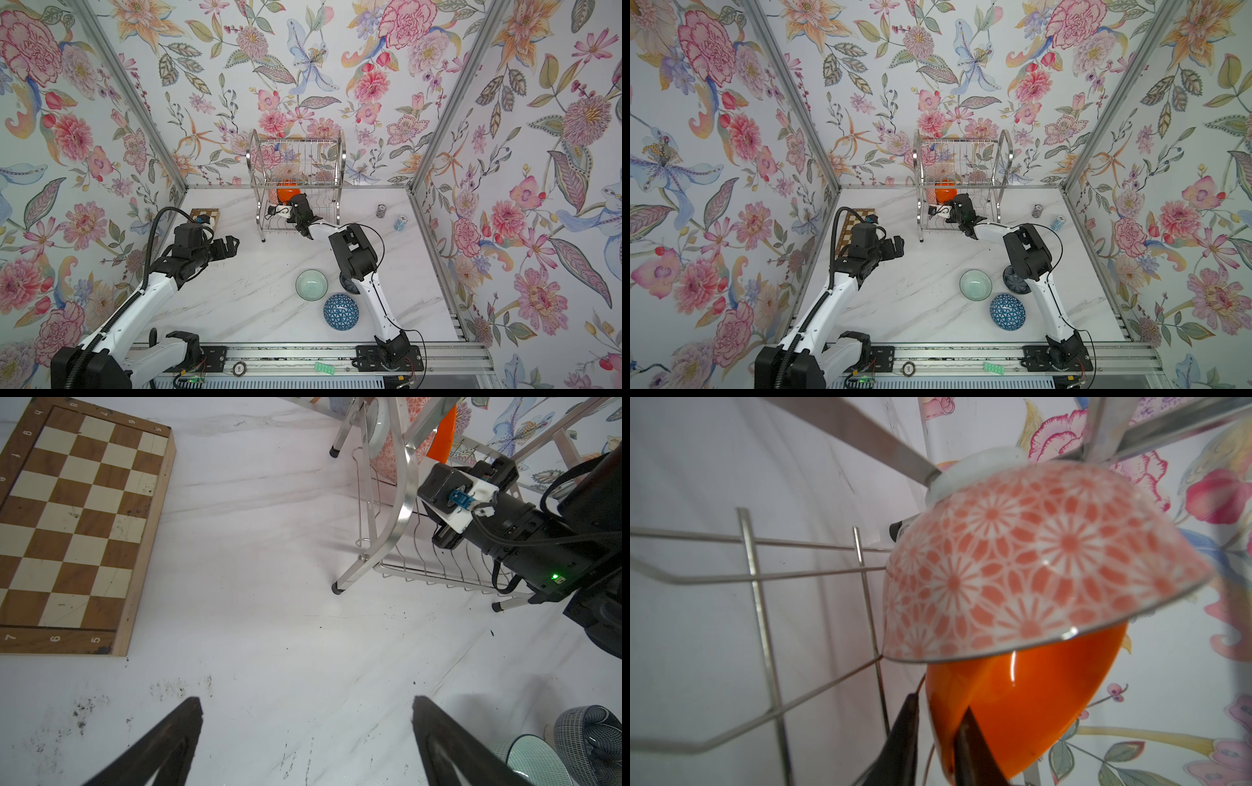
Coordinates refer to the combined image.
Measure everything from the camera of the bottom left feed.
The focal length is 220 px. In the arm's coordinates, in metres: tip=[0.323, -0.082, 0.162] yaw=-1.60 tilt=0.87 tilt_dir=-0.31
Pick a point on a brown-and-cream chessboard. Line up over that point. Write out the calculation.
Brown-and-cream chessboard: pixel (73, 525)
Going straight down, the gripper lands at: (263, 689)
Gap right in the image ~ -0.182 m
Gap up in the image ~ 0.132 m
Image right, in the arm's axes = (cos(yaw), sin(yaw)) = (cos(-1.60), sin(-1.60)) = (-0.029, -1.000)
Image up, in the arm's axes = (-sin(yaw), cos(yaw)) = (1.000, -0.029)
Move = gap right * image right + gap up * image up = -0.182 * (-0.029, -1.000) + 0.132 * (1.000, -0.029) = (0.137, 0.178) m
Goal = tip + move = (0.323, -0.082) + (0.137, 0.178) = (0.460, 0.096) m
Distance to move = sqrt(0.137**2 + 0.178**2) = 0.225 m
Lined up before the move (within 0.02 m)? 0.225 >= 0.02, so no
